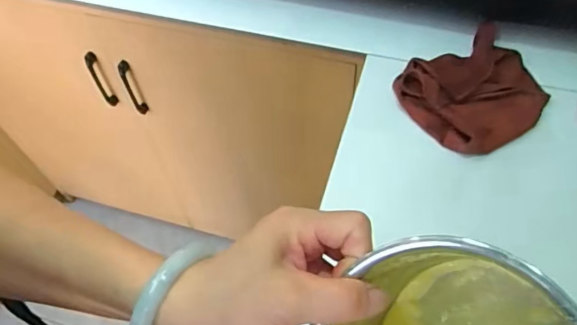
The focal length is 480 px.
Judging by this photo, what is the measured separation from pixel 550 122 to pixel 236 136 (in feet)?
1.93

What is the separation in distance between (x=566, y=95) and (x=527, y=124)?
0.301 ft

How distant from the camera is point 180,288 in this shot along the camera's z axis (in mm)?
251

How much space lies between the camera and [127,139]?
101.1 centimetres

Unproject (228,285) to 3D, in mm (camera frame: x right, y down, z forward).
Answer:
(-30, 62, 241)

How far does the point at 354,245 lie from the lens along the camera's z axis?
0.828 ft

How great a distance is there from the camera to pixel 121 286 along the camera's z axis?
259 millimetres

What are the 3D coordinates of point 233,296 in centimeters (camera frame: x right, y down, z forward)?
(-2.7, 6.7, 23.7)

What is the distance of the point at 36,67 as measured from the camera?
35.58 inches

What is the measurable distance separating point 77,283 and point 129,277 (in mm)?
32

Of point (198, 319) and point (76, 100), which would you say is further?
point (76, 100)

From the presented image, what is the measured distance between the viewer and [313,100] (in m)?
0.89

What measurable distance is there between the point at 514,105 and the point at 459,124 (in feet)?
0.24

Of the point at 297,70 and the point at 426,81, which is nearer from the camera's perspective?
the point at 426,81

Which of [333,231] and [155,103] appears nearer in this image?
[333,231]

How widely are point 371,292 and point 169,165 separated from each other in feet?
2.74

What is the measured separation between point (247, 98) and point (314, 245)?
2.291 feet

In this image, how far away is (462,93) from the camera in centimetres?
54.2

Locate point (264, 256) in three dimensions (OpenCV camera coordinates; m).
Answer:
(-0.013, 0.049, 0.247)

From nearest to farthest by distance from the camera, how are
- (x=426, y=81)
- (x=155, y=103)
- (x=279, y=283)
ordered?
(x=279, y=283)
(x=426, y=81)
(x=155, y=103)

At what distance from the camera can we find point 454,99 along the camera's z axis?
54.0 centimetres

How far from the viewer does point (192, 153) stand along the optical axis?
1012mm

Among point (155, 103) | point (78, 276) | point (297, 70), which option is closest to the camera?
point (78, 276)
